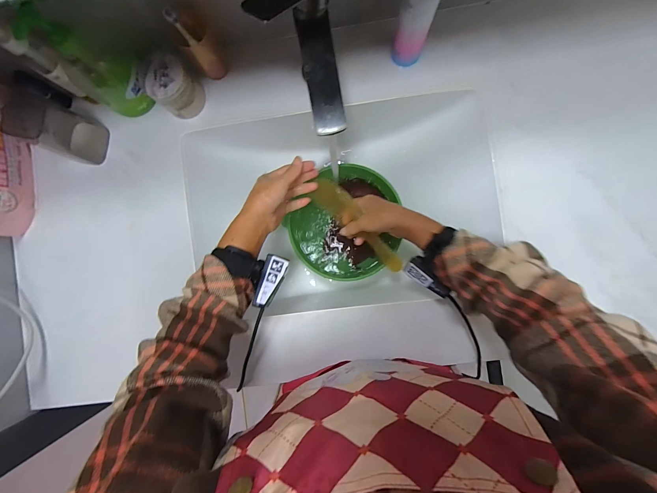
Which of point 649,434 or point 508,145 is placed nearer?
point 649,434

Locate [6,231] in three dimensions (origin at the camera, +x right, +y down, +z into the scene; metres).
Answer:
(-0.493, -0.023, 0.447)

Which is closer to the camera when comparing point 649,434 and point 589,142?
point 649,434

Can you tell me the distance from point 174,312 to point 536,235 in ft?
1.64

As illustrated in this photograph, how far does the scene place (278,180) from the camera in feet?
1.31

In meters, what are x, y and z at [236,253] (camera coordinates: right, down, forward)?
(-0.111, 0.008, 0.352)

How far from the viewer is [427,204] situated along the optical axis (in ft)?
1.76

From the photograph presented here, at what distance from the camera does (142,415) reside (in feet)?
0.77

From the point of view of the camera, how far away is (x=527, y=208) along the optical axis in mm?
437

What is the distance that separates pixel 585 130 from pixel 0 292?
0.91 m

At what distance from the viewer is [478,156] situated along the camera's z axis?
0.45 m

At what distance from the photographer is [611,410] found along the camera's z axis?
187mm

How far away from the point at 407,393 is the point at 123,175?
1.686 ft

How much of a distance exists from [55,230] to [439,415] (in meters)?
0.60

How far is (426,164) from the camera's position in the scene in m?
0.52

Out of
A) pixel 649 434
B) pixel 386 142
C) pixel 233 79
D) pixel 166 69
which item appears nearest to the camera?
pixel 649 434

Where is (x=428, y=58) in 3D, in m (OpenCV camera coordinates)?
(0.156, -0.292, 0.454)

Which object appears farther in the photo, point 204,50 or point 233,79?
point 233,79

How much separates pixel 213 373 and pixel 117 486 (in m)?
0.12

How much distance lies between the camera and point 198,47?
1.337 feet

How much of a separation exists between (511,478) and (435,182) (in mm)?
442

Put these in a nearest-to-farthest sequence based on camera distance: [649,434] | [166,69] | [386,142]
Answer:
1. [649,434]
2. [166,69]
3. [386,142]

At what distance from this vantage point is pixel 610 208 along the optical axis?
1.382 ft
